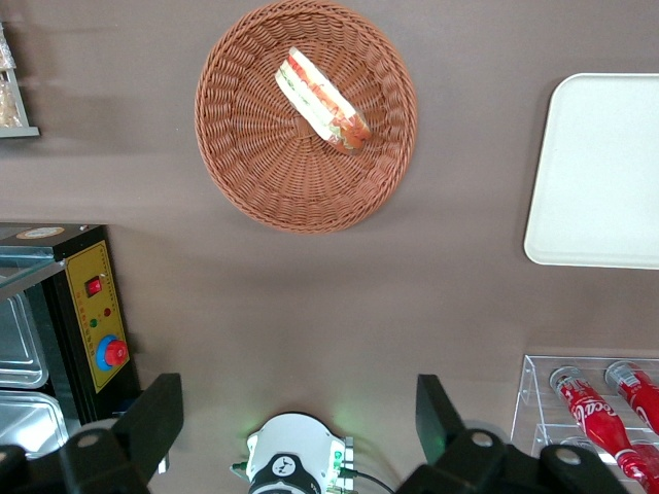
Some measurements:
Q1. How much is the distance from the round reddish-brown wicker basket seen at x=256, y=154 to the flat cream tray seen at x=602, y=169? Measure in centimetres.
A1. 48.9 centimetres

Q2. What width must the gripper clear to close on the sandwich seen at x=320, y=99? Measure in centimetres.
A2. 4.9 centimetres

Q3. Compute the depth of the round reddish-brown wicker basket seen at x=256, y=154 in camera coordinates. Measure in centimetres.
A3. 58.1 centimetres

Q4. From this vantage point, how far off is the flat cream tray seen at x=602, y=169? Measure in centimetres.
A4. 55.4 centimetres

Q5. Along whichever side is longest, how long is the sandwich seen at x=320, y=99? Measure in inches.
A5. 5.6 inches

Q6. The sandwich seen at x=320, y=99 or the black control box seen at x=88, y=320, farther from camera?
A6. the black control box

